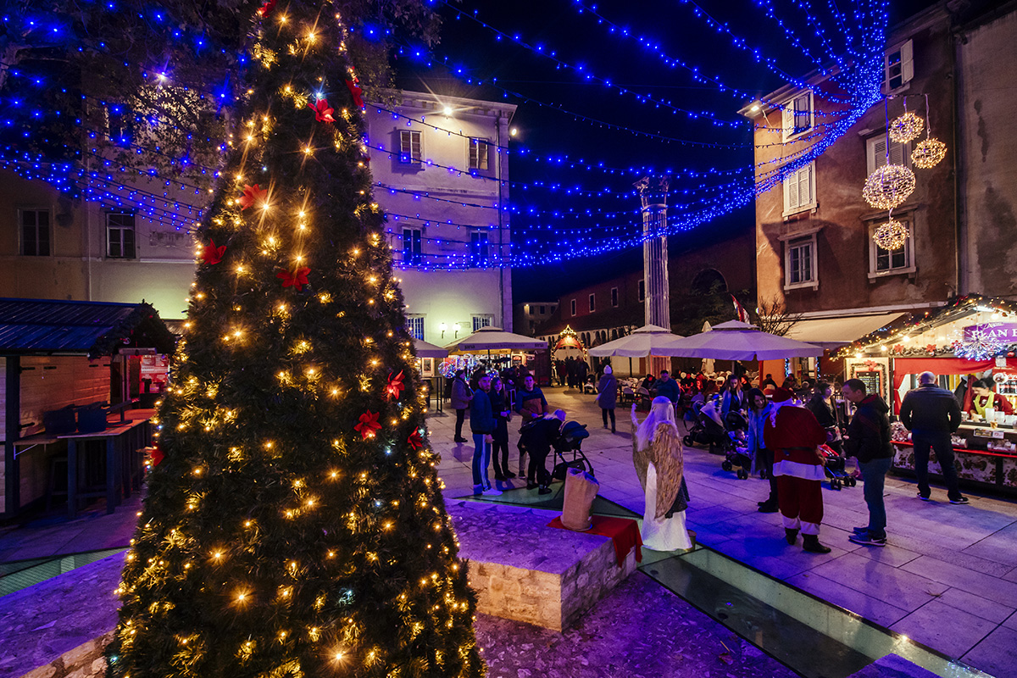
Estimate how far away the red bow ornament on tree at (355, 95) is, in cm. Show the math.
Opposite edges: (350, 78), (363, 109)
Physical span ≈ 18.6 cm
Span in pixels = √((363 − 350)² + (109 − 78)²) = 34 px
Focal length ≈ 430 px
Depth = focal length × physical span / span in pixels = 430 × 18.6 / 34 = 235.2 cm
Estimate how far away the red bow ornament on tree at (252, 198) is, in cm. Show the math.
Opposite edges: (240, 203), (266, 189)
Physical span ≈ 14.8 cm
Span in pixels = √((266 − 240)² + (203 − 189)²) = 30 px
Depth = focal length × physical span / span in pixels = 430 × 14.8 / 30 = 212.1 cm
